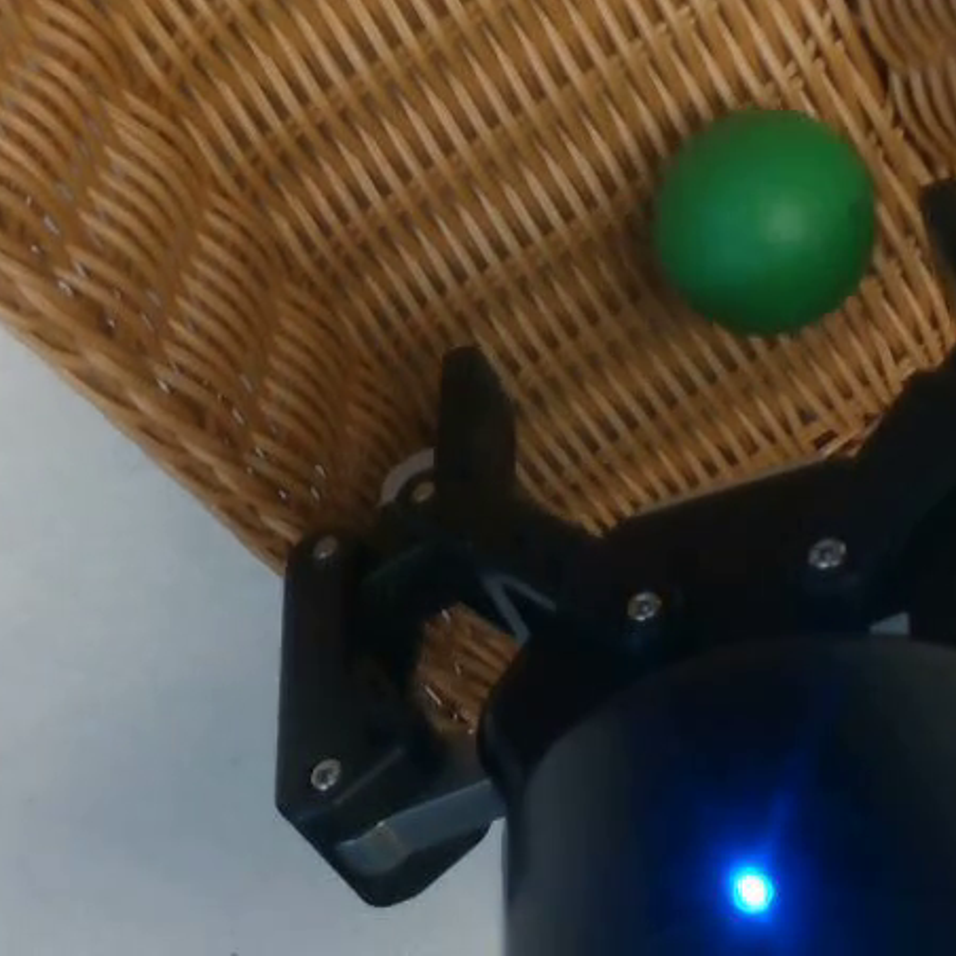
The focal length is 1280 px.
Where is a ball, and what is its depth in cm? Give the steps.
Location: (766, 223)
Endpoints: (763, 111), (763, 335)
Span in pixels = 335 − 111 = 224 px
Actual span ≈ 4.4 cm
Distance from the camera = focal length × actual span ÷ span in pixels = 1280 × 4.4 ÷ 224 = 25.1 cm
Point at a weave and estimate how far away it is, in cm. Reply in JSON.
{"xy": [292, 195], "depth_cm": 27.4}
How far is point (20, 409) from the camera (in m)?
0.313
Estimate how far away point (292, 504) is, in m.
0.261
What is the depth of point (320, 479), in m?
0.269
